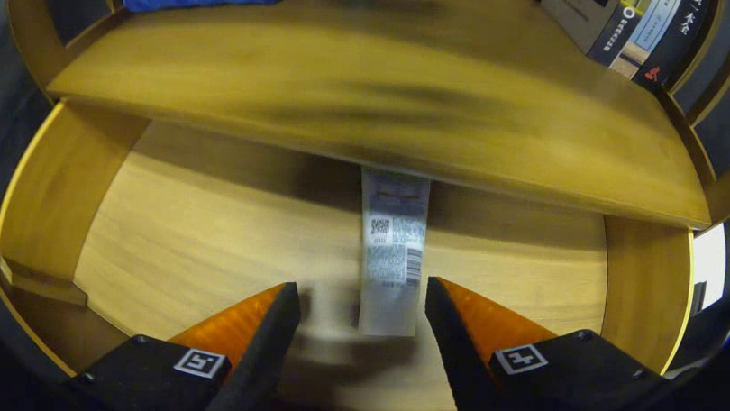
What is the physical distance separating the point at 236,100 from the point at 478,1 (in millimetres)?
253

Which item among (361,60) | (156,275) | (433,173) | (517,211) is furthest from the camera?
(517,211)

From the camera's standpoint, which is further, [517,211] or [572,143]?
[517,211]

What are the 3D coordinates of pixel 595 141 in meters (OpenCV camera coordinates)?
(0.131, -0.036, 0.126)

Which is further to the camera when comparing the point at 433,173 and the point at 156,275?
the point at 156,275

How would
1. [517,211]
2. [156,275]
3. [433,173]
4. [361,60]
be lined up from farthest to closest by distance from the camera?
[517,211] → [156,275] → [361,60] → [433,173]

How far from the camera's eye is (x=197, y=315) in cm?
17.9

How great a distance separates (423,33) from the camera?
6.03 inches

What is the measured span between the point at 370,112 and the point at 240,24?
0.12 m

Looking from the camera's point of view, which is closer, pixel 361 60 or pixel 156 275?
pixel 361 60

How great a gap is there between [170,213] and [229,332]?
0.16 meters

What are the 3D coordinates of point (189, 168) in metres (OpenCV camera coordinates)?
(-0.152, -0.032, 0.222)

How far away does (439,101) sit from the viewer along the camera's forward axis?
0.410 feet

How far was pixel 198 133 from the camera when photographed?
236mm

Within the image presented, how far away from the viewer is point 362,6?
16.6cm

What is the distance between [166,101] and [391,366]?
23.0 cm

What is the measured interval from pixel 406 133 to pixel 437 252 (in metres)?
0.13

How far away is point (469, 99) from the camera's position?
12.8cm

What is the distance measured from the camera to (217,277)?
0.19m

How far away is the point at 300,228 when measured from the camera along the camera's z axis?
0.21 m

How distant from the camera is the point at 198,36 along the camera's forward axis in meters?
0.14

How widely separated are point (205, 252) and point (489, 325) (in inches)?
7.68

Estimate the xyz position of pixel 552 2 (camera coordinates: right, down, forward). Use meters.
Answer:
(0.233, -0.272, 0.215)
